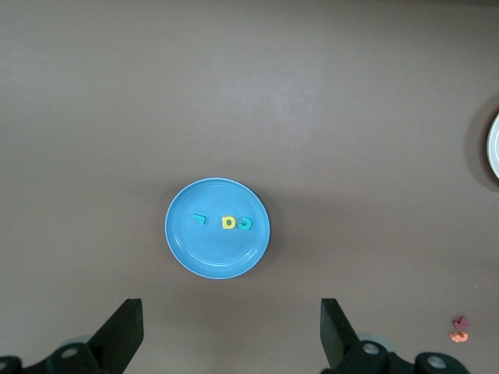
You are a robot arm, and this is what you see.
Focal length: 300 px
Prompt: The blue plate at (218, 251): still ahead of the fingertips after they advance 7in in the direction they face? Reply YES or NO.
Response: YES

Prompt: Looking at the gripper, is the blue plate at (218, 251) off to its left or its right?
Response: left

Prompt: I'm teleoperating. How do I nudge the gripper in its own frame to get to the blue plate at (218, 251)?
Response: left: 2.2in / down: 3.8in / forward: 16.8in

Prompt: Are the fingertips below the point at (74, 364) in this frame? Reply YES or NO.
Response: NO

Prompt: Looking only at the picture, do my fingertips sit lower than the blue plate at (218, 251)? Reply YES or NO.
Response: YES

